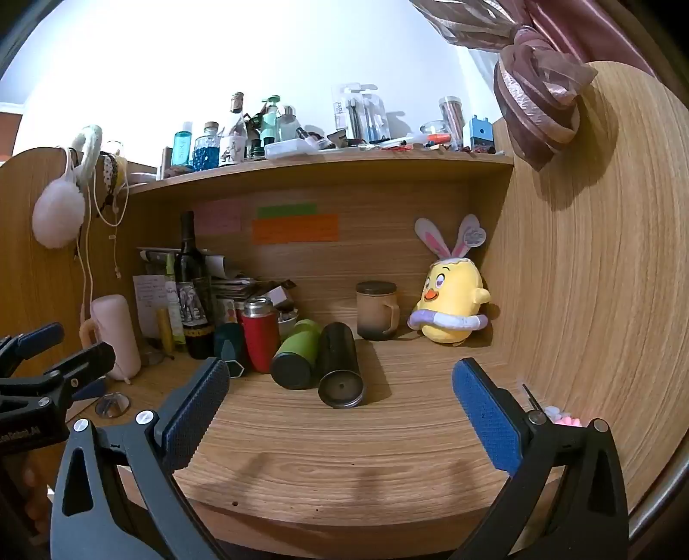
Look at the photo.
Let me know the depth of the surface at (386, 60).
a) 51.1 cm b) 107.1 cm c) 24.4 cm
a) 51.1 cm
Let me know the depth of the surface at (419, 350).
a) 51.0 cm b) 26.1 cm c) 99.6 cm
a) 51.0 cm
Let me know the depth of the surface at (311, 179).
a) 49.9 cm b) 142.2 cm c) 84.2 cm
a) 49.9 cm
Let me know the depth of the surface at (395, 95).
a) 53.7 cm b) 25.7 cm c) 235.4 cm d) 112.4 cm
a) 53.7 cm
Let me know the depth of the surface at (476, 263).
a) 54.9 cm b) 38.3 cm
a) 54.9 cm
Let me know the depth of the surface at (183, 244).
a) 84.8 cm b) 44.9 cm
b) 44.9 cm
